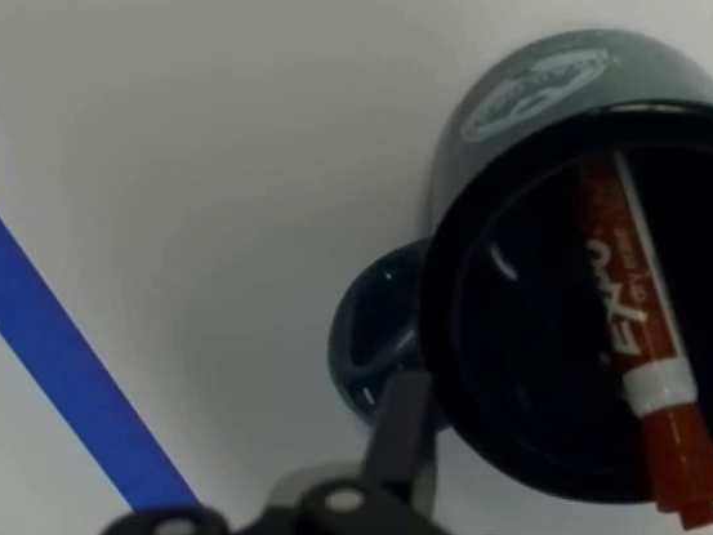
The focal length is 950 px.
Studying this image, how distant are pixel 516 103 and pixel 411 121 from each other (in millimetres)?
70

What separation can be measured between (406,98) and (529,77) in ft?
0.18

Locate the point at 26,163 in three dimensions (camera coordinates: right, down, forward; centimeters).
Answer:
(-9.7, -3.1, 30.4)

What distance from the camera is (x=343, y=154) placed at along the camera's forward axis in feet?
0.96

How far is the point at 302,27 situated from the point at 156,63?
0.04m

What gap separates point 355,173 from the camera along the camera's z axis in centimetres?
29.5

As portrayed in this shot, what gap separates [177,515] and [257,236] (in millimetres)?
199

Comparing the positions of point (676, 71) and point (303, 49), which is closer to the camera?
point (676, 71)

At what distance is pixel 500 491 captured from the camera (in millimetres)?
344

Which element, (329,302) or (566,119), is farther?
(329,302)

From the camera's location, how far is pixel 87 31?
0.28 meters

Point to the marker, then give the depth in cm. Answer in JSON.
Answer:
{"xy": [641, 319], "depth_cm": 21.7}

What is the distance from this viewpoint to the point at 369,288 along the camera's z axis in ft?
0.89

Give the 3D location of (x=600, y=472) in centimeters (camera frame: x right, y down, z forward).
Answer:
(5.9, 5.0, 22.3)

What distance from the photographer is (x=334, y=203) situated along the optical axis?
0.30 m

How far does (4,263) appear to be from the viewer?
1.054ft

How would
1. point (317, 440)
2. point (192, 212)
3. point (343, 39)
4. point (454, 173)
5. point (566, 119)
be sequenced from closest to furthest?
1. point (566, 119)
2. point (454, 173)
3. point (343, 39)
4. point (192, 212)
5. point (317, 440)

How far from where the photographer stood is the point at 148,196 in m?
0.30
